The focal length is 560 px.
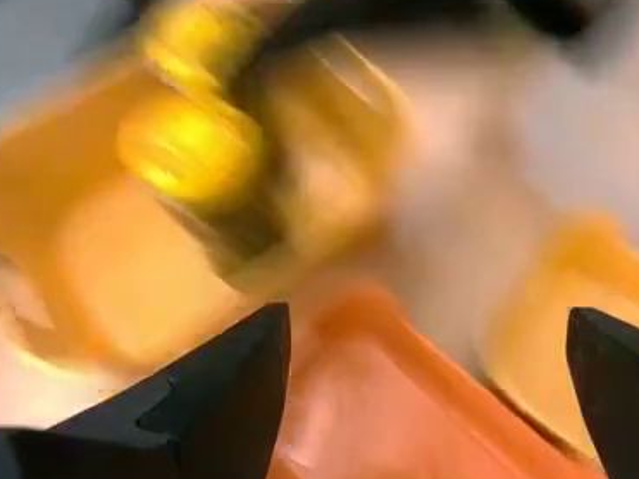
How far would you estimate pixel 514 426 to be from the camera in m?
0.243

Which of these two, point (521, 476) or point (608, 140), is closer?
point (521, 476)

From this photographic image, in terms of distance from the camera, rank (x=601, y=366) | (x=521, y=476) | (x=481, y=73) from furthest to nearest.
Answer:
(x=481, y=73)
(x=521, y=476)
(x=601, y=366)

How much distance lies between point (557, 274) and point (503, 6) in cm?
18.0

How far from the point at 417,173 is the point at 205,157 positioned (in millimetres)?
157

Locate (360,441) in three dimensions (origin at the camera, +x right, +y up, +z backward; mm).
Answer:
(21, -101, -277)

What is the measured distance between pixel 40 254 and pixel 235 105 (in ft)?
0.521

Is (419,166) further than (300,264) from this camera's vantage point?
Yes

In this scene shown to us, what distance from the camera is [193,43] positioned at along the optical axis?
254mm

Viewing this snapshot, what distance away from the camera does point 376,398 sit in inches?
11.18

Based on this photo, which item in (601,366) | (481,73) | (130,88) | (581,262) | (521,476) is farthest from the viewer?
(481,73)

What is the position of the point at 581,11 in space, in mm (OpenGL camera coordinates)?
(68, 59, -139)

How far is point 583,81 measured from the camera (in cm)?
35.7

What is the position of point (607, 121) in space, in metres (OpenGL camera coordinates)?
(0.185, 0.076, -0.342)

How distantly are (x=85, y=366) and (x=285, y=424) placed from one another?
0.329ft

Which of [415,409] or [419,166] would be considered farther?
[419,166]

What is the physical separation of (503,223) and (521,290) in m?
0.044

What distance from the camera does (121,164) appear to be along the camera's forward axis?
1.163 ft

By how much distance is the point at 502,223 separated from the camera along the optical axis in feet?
1.056

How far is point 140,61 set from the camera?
0.309m

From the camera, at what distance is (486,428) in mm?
265

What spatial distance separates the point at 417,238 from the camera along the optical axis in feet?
1.062

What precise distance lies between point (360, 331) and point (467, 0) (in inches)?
6.77
